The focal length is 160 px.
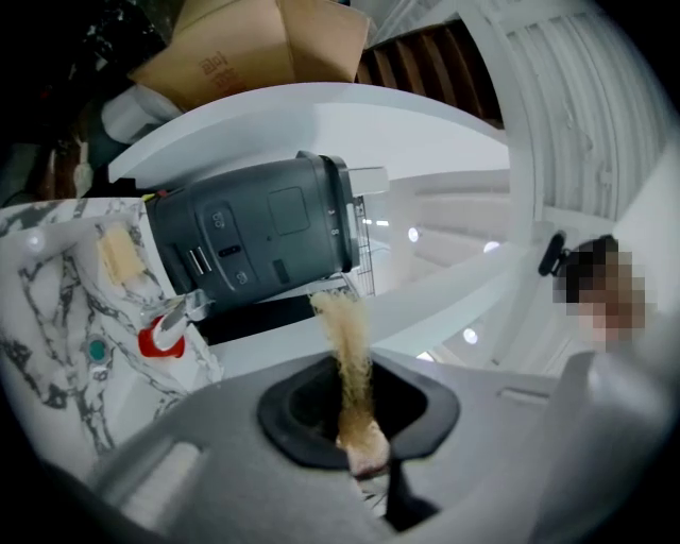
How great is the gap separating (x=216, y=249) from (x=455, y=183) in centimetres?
563.1

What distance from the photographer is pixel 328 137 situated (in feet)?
2.345

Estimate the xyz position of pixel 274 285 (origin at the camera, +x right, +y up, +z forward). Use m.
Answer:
(-0.319, -0.060, 0.682)

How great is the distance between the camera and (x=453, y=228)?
4602 mm

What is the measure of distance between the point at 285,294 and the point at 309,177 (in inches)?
30.05

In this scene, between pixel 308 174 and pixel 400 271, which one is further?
pixel 400 271

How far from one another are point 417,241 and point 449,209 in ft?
5.814

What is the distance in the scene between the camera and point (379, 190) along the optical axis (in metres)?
1.840

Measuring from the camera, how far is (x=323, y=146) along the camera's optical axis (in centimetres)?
82.0

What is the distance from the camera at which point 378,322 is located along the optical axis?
0.603 m

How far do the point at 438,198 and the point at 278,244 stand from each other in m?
5.636

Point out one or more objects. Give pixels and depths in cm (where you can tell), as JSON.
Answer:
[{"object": "dark appliance", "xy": [255, 234], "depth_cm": 56.1}, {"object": "tan sponge", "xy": [347, 341]}]

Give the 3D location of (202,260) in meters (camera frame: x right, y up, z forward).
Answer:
(-0.572, 0.044, 0.513)

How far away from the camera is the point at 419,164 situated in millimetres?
1647

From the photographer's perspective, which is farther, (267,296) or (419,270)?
(419,270)

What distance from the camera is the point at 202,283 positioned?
54.6cm

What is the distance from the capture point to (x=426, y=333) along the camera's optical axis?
601 mm

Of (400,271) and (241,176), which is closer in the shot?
(241,176)
